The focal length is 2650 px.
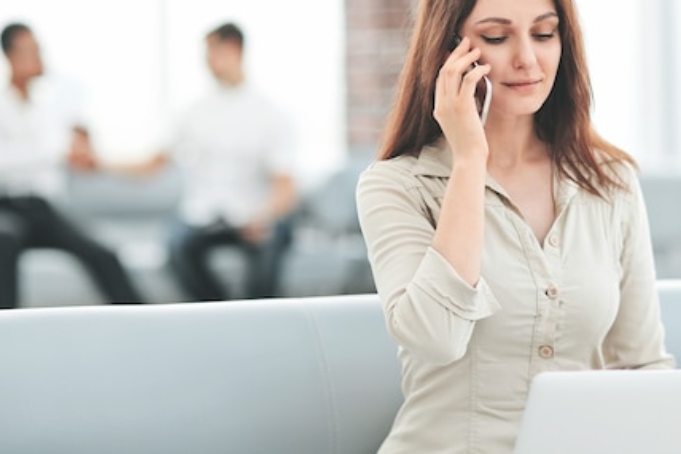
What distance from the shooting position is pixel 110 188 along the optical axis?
41.0ft

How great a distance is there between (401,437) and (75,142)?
8282mm

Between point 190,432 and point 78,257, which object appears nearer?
point 190,432

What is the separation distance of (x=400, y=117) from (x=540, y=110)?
0.27 m

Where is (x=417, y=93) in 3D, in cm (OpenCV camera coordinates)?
(12, -21, 419)

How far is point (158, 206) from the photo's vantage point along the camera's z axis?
1269 cm

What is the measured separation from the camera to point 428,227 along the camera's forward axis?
400cm

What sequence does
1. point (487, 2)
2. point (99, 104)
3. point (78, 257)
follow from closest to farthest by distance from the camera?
point (487, 2)
point (78, 257)
point (99, 104)

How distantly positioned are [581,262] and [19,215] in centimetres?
688

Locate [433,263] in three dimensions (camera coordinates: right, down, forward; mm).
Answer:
(132, 52, 3757)

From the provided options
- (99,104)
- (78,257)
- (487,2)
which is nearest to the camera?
(487,2)

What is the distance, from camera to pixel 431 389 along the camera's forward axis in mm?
4050

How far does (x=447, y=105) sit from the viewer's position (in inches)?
156

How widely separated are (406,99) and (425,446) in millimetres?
569

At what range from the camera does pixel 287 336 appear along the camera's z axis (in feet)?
14.9

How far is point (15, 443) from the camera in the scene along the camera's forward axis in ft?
13.9

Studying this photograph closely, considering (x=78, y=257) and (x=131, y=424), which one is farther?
(x=78, y=257)

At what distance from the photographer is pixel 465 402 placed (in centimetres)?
400

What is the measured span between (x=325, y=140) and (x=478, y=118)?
11075mm

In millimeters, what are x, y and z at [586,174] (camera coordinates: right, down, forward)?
(399, -85, 4291)

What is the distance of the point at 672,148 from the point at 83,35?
3.71 m

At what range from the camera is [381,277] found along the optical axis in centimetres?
391

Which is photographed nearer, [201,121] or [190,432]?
[190,432]
